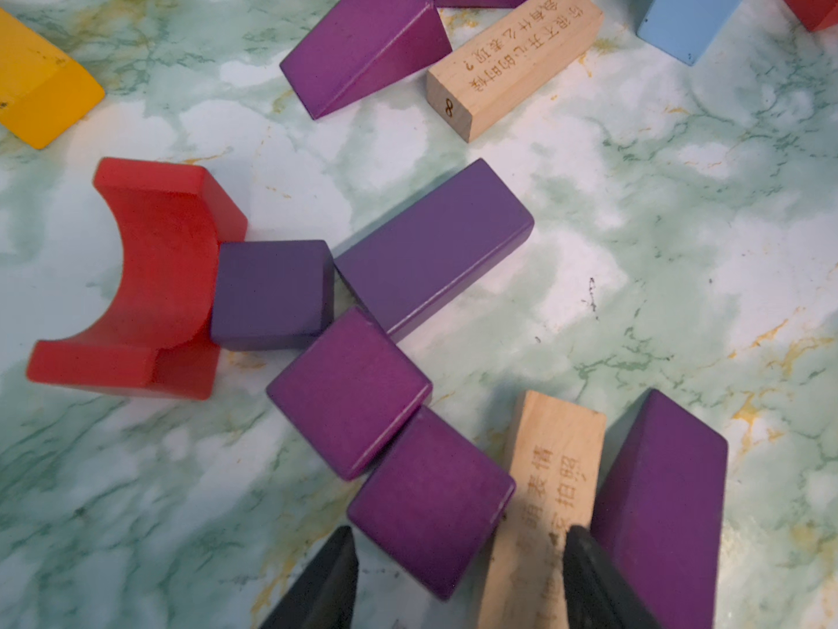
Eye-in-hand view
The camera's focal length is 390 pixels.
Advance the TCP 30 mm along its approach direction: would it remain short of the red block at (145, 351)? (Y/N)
N
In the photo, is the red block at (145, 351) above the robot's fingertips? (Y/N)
Y.
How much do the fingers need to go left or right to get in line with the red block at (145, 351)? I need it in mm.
It's 74 mm to the left.
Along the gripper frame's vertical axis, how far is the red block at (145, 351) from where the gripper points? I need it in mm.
For the arm to point straight at the red block at (145, 351), its up/down shift in the gripper frame is 40 mm up.
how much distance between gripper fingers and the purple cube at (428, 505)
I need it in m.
The fingertips are 0.013 m from the purple cube at (428, 505).
